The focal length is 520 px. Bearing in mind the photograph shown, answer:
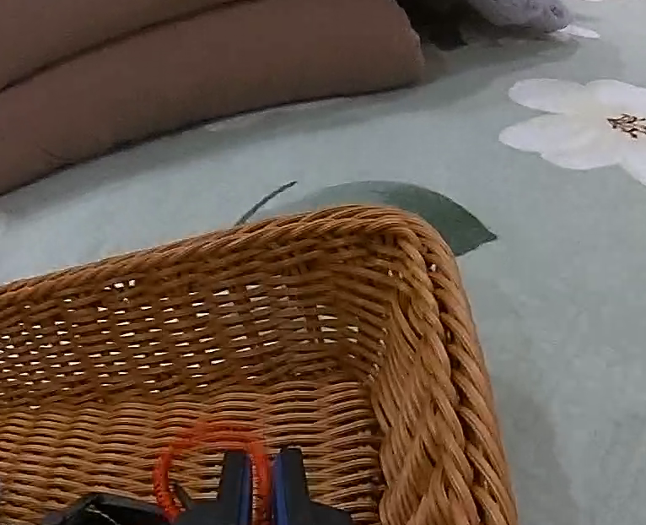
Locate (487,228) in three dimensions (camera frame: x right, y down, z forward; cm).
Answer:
(9.1, -2.0, 27.9)

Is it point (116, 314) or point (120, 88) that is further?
point (120, 88)

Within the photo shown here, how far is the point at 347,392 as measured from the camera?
0.646ft

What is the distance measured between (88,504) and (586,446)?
173 mm

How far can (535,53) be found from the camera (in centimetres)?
48.6

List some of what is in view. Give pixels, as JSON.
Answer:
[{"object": "red cord", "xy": [163, 482]}]

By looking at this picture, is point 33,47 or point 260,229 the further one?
point 33,47

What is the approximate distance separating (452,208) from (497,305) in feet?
0.272

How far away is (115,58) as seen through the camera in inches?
17.00

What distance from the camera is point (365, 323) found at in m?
0.195

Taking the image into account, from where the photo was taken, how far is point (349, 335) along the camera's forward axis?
20.0 centimetres

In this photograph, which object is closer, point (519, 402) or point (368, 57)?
point (519, 402)

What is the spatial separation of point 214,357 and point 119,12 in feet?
1.194

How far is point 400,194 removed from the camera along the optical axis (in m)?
0.320

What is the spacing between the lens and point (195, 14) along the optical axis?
432mm

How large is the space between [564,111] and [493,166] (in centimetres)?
11.4

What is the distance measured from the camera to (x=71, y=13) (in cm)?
40.1

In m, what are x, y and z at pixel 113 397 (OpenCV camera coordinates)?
(-0.095, 0.061, 0.218)
